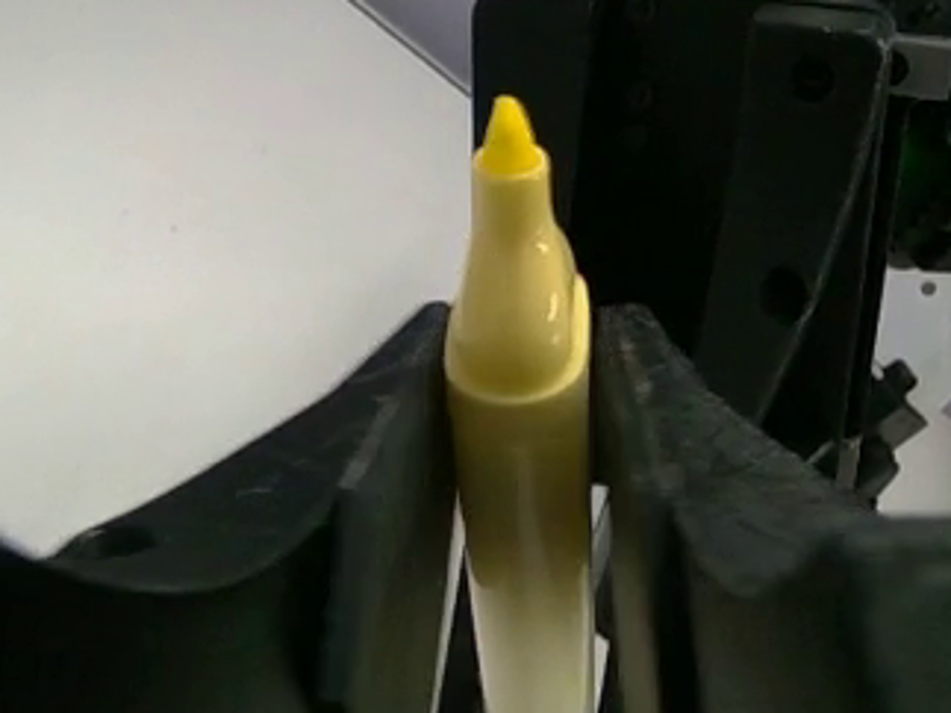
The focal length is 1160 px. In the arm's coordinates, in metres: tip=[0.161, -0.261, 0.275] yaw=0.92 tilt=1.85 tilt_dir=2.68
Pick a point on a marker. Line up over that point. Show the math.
Marker: at (522, 310)
Going straight down, the gripper lands: below the picture
Gap right in the picture ≈ -0.011 m
Gap up in the picture ≈ -0.026 m, ignoring height (the point only appears above the landing spot because of the viewpoint)
Picture right, in the arm's axes = (cos(yaw), sin(yaw)) = (cos(0.92), sin(0.92)) = (0.606, 0.796)
Picture up, in the arm's axes = (-sin(yaw), cos(yaw)) = (-0.796, 0.606)
Move = gap right · picture right + gap up · picture up = -0.011 · (0.606, 0.796) + (-0.026) · (-0.796, 0.606) = (0.014, -0.025) m
Goal = tip + move = (0.161, -0.261) + (0.014, -0.025) = (0.175, -0.286) m
Length of the move = √(0.014² + (-0.025)²) = 0.029 m
Lined up before the move (within 0.02 m)? 0.029 ≥ 0.02, so no
